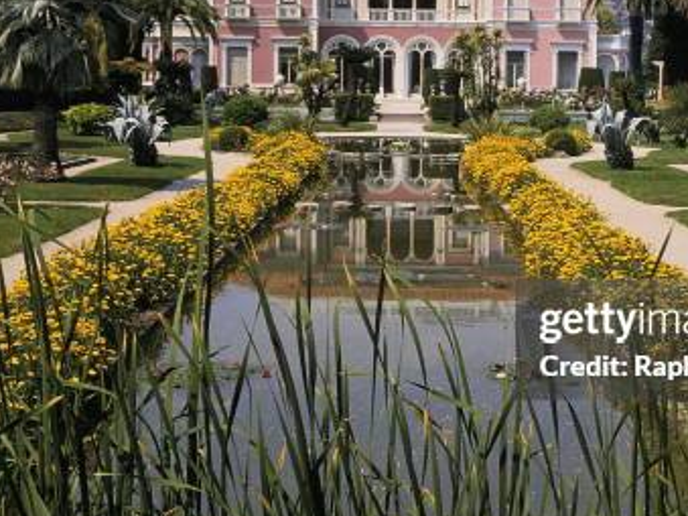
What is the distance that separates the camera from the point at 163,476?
2.66 metres

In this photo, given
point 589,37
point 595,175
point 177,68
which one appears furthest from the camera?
point 589,37

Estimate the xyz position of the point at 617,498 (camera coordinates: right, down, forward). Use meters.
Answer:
(0.52, 0.45, 2.57)

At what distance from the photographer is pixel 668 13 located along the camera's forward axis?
1857 inches

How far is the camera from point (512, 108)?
46.1 metres

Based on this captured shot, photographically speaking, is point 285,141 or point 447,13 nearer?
point 285,141

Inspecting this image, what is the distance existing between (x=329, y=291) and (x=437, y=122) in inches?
1290

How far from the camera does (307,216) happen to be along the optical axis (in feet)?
56.7

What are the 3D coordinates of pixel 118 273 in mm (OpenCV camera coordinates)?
(-1556, 103, 9512)

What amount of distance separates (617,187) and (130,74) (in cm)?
2165

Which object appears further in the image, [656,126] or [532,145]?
[656,126]

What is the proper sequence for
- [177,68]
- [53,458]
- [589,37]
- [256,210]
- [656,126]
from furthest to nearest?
[589,37] > [177,68] > [656,126] > [256,210] > [53,458]

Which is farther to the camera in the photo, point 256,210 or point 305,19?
point 305,19

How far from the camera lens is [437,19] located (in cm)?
5748

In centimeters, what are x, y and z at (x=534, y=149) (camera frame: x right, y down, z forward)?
(391, -223, 2776)

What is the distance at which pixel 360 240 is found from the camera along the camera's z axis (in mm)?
15332

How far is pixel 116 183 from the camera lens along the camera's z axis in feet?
71.7

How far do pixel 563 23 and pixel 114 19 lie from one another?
35.6 m

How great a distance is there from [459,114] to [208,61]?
64.0 ft

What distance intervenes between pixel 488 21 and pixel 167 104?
20776 millimetres

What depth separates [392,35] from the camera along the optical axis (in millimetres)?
57563

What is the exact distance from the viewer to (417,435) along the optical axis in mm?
5852

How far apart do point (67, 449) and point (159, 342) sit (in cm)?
696
